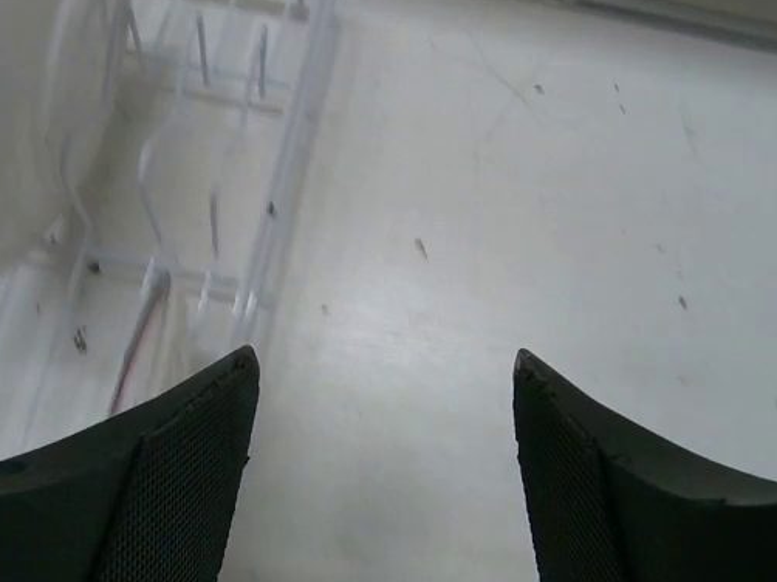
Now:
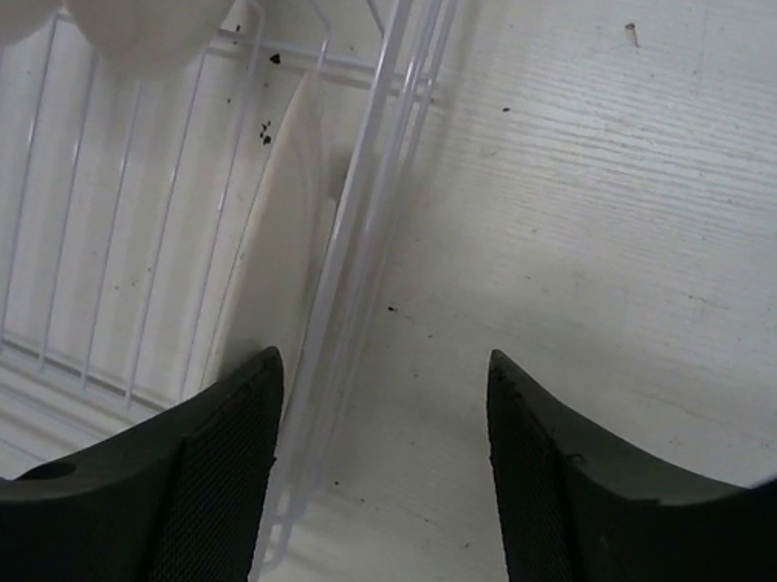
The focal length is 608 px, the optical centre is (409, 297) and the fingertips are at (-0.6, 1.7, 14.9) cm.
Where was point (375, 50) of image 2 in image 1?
[205, 261]
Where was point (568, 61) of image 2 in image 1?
[373, 268]
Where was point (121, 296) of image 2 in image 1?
out of view
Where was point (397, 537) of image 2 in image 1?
out of view
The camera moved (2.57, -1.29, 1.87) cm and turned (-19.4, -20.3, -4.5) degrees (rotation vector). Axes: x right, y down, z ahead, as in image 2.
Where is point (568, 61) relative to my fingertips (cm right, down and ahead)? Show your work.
In image 1: (373, 268)
Lens distortion: small
Corrected for the turn = (373, 268) rotated by (19.4, 20.3, 4.5) degrees = (614, 47)
Parallax in x = 614 - 568 = 46 px
Pixels from centre = 614 - 409 = 205 px
Depth = (focal length * move right - pixels from centre * move ahead) / parallax = (608 * 2.57 - 205 * 1.87) / 46 = (1562.56 - 383.35) / 46 = 1179.21 / 46 = 25.6 cm
Right of the camera = (x - centre x) * depth / focal length = (568 - 409) * 25.6 / 608 = 6.7 cm
Down from the camera = (y - centre y) * depth / focal length = (61 - 297) * 25.6 / 608 = -9.9 cm
From the fingertips = (right, down, depth) - fingertips = (6.7, -9.9, 25.6) - (-0.6, 1.7, 14.9) = (7.3, -11.6, 10.7) cm
Between the fingers? no
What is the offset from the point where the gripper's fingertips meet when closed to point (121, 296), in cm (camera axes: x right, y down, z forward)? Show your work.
In image 1: out of view, so can't triangulate
Depth by eye: about 33.5 cm
Right of the camera = (x - centre x) * depth / focal length = (121 - 409) * 33.5 / 608 = -15.9 cm
Down from the camera = (y - centre y) * depth / focal length = (296 - 297) * 33.5 / 608 = -0.1 cm
From the fingertips = (right, down, depth) - fingertips = (-15.9, -0.1, 33.5) - (-0.6, 1.7, 14.9) = (-15.3, -1.8, 18.6) cm
Between the fingers? no
